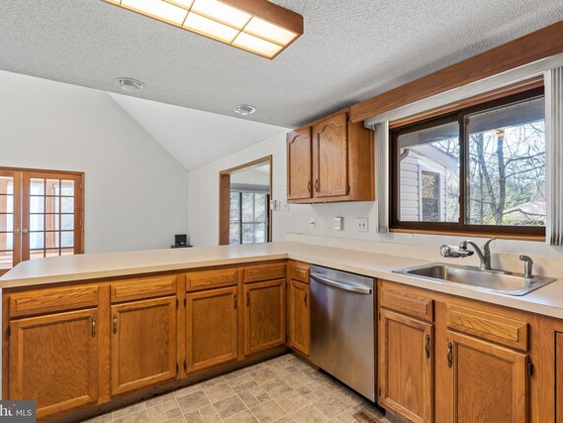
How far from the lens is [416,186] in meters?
2.49

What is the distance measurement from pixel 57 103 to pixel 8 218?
230cm

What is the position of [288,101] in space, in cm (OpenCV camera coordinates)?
(6, -92, 249)

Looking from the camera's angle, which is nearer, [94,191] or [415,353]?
[415,353]

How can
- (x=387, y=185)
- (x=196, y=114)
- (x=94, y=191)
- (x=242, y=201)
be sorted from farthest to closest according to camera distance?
(x=242, y=201) → (x=94, y=191) → (x=196, y=114) → (x=387, y=185)

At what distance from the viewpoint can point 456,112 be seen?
2.10 meters

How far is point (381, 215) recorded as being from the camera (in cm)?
243

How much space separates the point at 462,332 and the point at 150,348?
181 centimetres

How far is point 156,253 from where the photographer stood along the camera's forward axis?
7.85 ft

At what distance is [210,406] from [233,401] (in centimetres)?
14

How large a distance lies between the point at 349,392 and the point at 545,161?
1819 mm

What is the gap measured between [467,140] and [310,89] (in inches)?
46.3

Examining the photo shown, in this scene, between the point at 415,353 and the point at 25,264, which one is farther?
the point at 25,264

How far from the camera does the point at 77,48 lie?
1670 millimetres

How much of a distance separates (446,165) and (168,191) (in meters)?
6.11

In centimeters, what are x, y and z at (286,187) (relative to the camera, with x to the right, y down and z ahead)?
(6, -27, 341)

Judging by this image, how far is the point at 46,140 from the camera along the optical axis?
221 inches

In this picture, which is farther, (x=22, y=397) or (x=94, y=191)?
(x=94, y=191)

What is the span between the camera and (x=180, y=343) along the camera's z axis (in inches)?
80.1

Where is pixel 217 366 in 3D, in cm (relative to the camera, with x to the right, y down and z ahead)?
(-47, 114, 220)

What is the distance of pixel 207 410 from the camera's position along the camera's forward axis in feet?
6.09

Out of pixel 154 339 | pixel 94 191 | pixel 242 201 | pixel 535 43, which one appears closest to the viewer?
pixel 535 43

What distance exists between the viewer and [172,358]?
201cm
